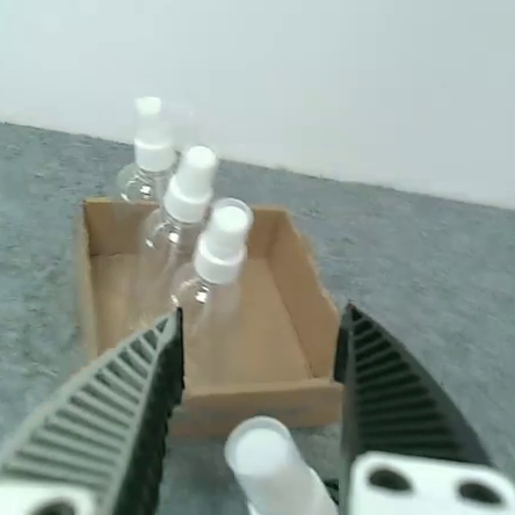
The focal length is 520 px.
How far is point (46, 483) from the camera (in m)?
0.076
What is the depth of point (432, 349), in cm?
45.8
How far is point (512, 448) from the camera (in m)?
0.406
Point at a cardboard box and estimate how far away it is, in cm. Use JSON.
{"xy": [285, 384], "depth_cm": 31.2}
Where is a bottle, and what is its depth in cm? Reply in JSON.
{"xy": [205, 289], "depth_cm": 28.5}
